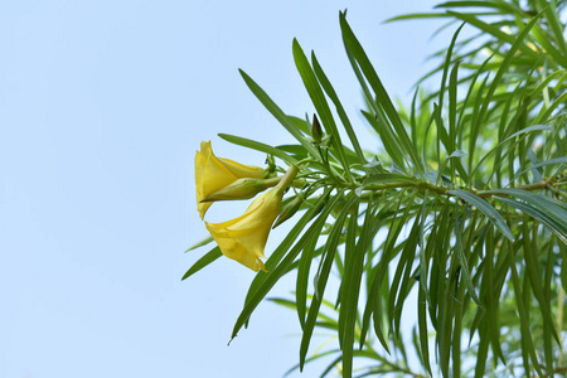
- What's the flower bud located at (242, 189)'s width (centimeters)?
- 1.1 cm.
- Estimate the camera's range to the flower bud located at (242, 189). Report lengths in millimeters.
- 557 mm.
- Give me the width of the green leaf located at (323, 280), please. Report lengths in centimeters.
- 0.8 cm.
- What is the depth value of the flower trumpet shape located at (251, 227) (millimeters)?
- 547 mm.
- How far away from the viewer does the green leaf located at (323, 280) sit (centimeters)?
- 62.7 cm.
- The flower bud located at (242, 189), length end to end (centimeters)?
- 4.6 cm.
